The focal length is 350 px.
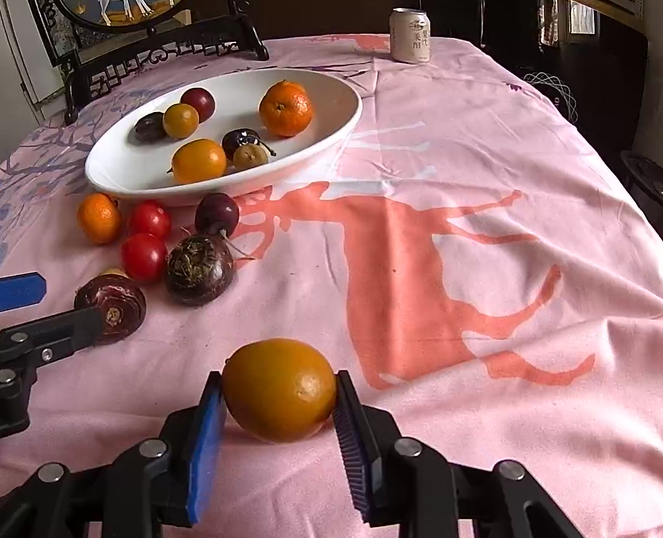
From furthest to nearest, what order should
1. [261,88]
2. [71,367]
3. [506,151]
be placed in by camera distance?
[261,88] > [506,151] > [71,367]

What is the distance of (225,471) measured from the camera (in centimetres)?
11.6

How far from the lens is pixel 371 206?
231 millimetres

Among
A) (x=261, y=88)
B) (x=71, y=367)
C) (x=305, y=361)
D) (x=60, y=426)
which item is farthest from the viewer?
(x=261, y=88)

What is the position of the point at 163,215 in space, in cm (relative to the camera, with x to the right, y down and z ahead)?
(-10.7, -3.6, 20.9)

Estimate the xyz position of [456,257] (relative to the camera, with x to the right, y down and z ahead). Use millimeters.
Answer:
(72, -7, 196)

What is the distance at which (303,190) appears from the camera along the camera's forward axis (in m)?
0.25

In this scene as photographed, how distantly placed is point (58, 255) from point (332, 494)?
0.850 feet

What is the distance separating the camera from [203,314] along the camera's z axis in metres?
0.18

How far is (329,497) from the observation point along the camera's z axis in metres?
0.11

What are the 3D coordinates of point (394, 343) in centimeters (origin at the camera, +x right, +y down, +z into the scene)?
(3.0, 3.4, 16.2)

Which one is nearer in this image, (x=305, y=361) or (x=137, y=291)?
(x=305, y=361)

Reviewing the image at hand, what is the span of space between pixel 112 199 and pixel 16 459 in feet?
0.61

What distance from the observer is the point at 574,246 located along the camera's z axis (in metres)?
0.20

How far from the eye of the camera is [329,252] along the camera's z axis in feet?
0.67

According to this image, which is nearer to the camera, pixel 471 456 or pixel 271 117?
pixel 471 456

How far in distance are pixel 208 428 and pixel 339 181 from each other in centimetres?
20.6

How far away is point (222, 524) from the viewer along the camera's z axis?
98mm

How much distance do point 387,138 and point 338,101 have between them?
5.9cm

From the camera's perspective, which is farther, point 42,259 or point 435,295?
point 42,259

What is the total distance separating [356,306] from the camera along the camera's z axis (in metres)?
0.18

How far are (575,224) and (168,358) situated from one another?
276mm

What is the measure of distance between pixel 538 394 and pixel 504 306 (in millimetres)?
52
